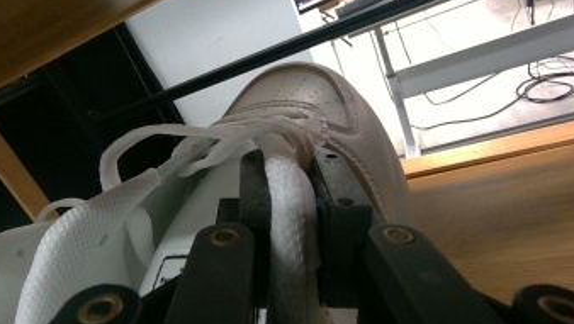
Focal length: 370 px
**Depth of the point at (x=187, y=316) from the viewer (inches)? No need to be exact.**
2

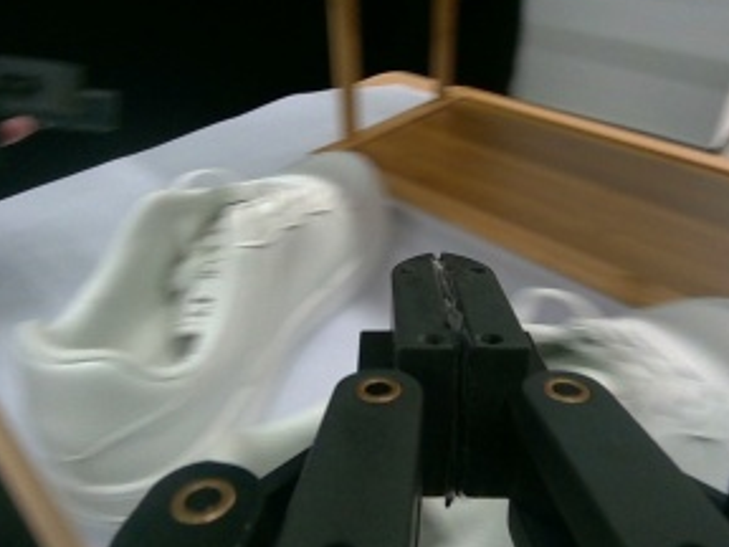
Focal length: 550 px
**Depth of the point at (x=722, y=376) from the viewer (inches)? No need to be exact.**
8

